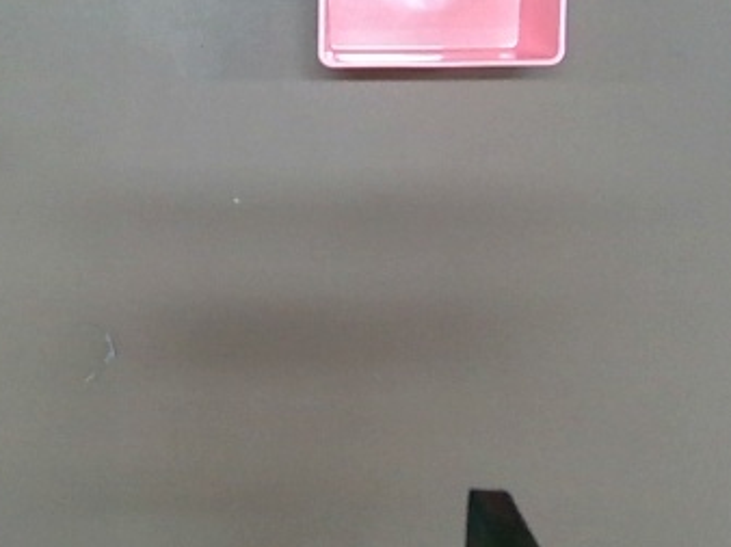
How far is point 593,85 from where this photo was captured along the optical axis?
0.569 m

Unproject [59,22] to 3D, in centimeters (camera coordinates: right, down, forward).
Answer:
(-20.2, -16.5, 52.4)

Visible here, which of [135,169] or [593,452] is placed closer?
[135,169]

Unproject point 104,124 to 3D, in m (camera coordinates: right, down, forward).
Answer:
(-0.175, -0.100, 0.544)

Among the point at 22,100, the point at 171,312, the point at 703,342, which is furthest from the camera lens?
the point at 703,342

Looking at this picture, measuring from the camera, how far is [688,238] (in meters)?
0.602

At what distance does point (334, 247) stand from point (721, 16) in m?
0.300

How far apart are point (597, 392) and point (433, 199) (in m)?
0.186

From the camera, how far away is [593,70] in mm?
566

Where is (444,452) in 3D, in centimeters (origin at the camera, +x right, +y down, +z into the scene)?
(5.5, 12.9, 62.7)

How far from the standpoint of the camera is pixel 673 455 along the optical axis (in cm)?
64.3

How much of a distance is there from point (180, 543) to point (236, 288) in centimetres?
20.1

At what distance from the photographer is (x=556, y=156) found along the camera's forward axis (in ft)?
1.899

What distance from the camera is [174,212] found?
563 mm

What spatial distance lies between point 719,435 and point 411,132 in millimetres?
317

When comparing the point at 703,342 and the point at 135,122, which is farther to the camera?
the point at 703,342

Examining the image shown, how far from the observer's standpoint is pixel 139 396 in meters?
0.595

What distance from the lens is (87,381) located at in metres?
0.588

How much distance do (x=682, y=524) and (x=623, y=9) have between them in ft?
1.241

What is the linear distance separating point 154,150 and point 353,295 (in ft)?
0.557

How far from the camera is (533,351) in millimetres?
613

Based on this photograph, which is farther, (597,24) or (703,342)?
(703,342)

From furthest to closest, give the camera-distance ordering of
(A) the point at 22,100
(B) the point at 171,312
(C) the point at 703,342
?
1. (C) the point at 703,342
2. (B) the point at 171,312
3. (A) the point at 22,100
